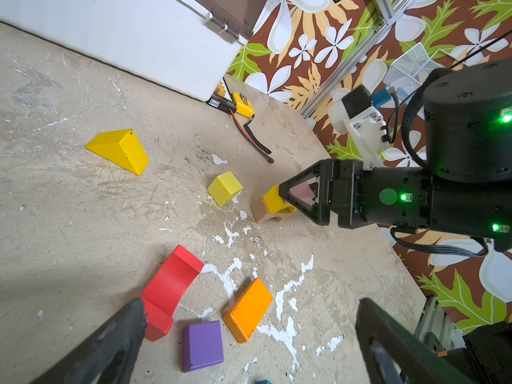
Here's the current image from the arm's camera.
If the camera wanted to lean toward the yellow block at <116, 146>, which way would it lean, left or right?
a: left
b: right
=> a: left
A vertical line sweeps across the photo from left to right. Which does it reach last, the yellow block at <116, 146> or the purple block at <202, 336>?
a: the purple block
b: the yellow block
=> a: the purple block
